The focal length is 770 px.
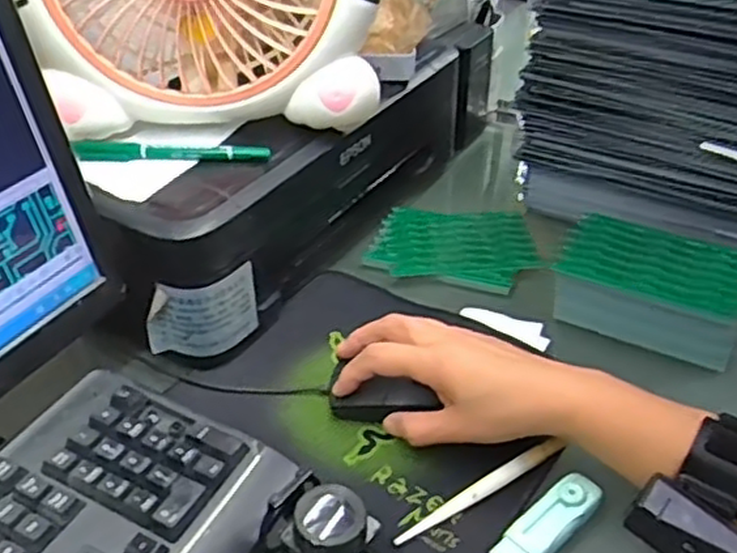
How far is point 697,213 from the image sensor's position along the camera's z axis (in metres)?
0.63

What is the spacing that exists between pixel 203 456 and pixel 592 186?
40.8 cm

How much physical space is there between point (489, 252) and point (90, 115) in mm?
332

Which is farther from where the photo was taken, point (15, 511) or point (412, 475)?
point (412, 475)

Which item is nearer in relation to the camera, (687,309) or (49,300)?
(49,300)

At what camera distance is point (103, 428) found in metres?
0.47

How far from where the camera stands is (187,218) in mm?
504

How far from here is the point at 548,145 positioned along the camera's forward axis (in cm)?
68.0

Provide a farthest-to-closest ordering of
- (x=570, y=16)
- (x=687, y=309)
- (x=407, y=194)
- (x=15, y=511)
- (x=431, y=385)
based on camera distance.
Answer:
(x=407, y=194)
(x=570, y=16)
(x=687, y=309)
(x=431, y=385)
(x=15, y=511)

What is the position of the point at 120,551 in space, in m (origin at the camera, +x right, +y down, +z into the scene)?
(-0.132, 0.146, 0.409)

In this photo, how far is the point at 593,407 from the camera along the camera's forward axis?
1.446ft

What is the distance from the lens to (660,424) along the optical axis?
430mm

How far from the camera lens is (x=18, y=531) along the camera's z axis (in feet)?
1.34

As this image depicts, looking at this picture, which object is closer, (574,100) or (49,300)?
(49,300)

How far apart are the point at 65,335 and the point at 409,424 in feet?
0.79

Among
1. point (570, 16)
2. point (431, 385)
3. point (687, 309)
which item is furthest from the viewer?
point (570, 16)

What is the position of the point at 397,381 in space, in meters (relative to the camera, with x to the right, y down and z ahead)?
(0.019, 0.066, 0.487)

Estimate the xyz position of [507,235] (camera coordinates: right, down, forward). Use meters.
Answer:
(0.122, -0.035, 0.678)

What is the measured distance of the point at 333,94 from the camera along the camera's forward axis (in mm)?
559

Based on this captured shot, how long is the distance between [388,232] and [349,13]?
0.20 meters

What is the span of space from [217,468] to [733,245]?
448 millimetres

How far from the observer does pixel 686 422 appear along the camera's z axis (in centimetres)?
42.9

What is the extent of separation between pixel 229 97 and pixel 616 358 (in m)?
0.35
